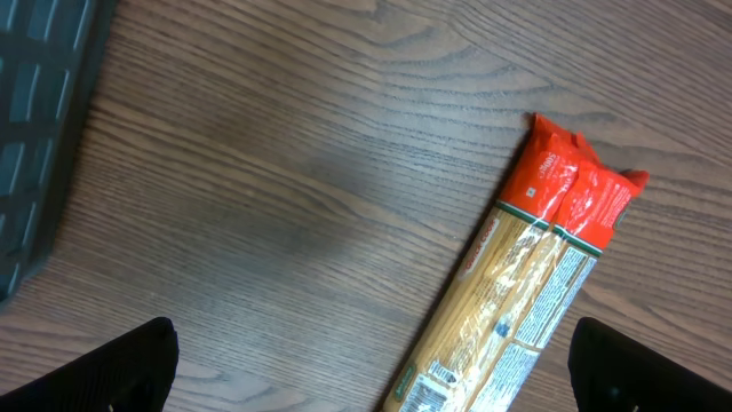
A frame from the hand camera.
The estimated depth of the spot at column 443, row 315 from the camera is 27 cm.
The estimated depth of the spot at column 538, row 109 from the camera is 26 cm.
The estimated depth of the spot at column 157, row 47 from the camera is 23 cm.
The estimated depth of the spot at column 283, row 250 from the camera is 26 cm.
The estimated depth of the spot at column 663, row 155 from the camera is 28 cm.
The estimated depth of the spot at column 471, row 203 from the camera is 27 cm.
